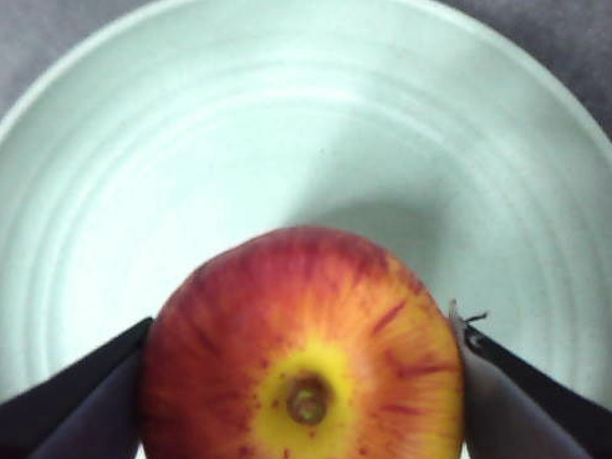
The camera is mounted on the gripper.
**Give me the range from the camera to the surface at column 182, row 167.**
Around 17.6 centimeters

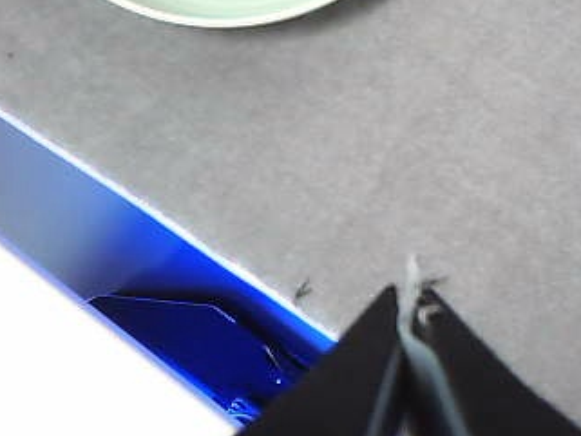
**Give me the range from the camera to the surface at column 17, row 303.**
Around 36.3 centimeters

